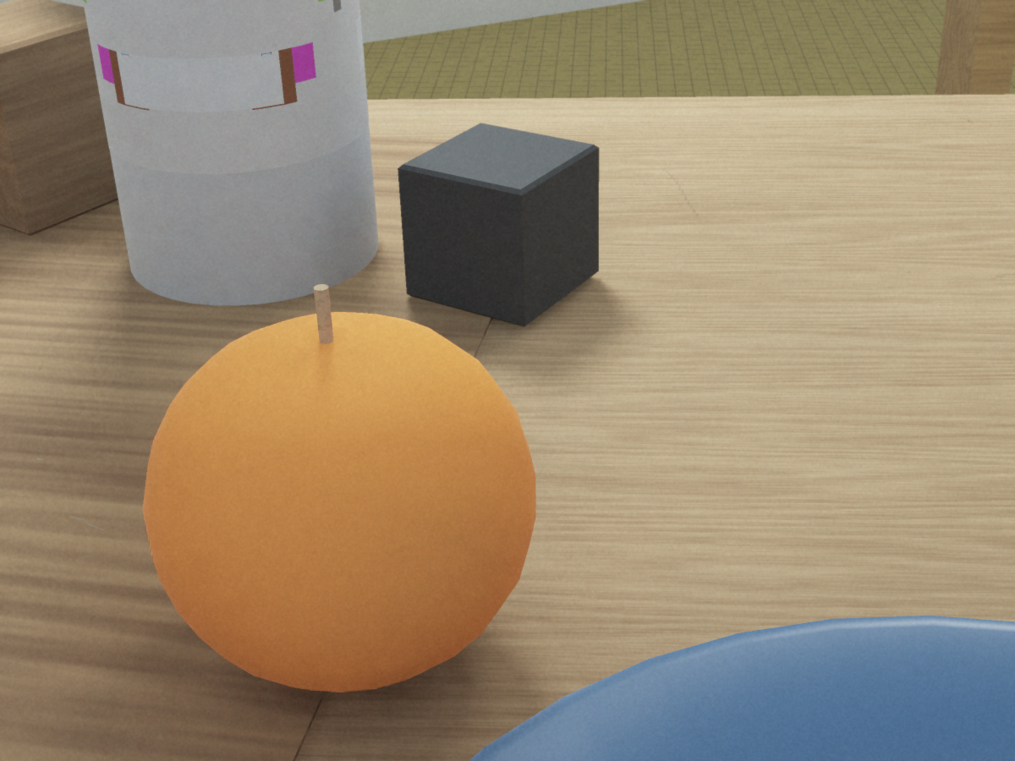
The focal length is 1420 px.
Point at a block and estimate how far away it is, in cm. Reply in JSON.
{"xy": [500, 221], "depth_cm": 37.7}
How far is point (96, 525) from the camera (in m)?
0.31
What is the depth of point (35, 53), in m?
0.44
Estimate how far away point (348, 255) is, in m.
0.42
